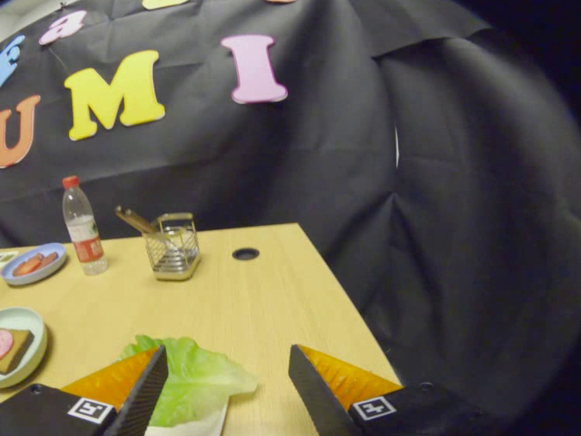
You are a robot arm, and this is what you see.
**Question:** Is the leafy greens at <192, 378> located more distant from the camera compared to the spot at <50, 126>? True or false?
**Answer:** False.

